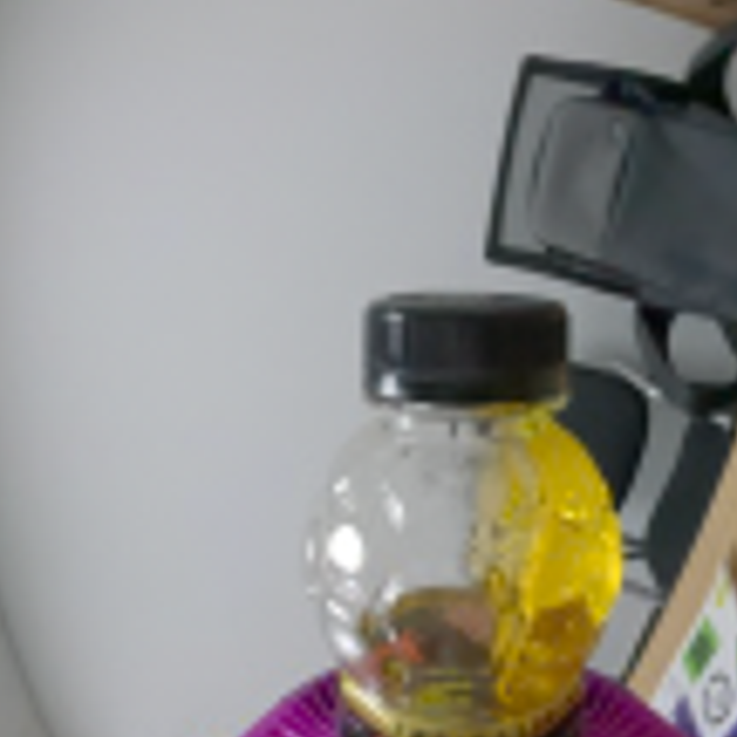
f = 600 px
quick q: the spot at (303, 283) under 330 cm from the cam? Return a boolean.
true

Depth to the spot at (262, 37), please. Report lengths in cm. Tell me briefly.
131 cm, roughly.

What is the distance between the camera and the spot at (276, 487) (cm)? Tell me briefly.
164 cm.

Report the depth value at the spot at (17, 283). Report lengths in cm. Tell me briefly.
Maybe 160 cm.

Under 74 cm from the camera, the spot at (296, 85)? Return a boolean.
false

